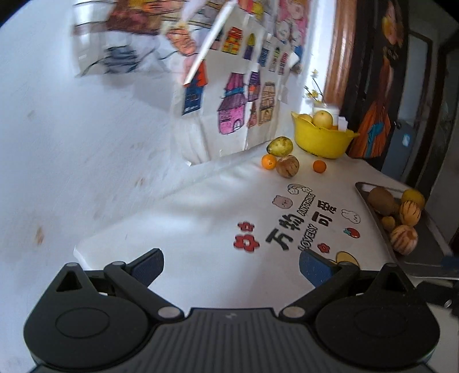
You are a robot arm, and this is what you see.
If the striped fruit near x=404, y=237 were exchanged with the small brown fruit near x=287, y=166, would the striped fruit near x=404, y=237 have to travel rightward in the camera's view?
Answer:
no
Should the operator aim the camera further right or left to frame the kiwi-brown fruit near x=381, y=200 in the middle?
Answer:
right
Printing this photo line by line beginning at the top, would the small brown fruit near x=287, y=166 start printing later than the striped fruit near x=404, y=237?
Answer:
no
If I put my fingers on the right side of the small brown fruit near x=287, y=166, from the camera's view, are they between the small brown fruit near x=287, y=166 and the striped fruit near x=404, y=237?
Answer:
yes
If depth is the z coordinate along the optical axis, pointing away from the lens, is the depth of the small brown fruit near x=287, y=166 higher than that of the striped fruit near x=404, y=237?
Answer:
yes
In a depth map where nearer surfaces are rendered brighter, which of the small brown fruit near x=287, y=166 or the striped fruit near x=404, y=237 would appear darker?
Answer:
the small brown fruit
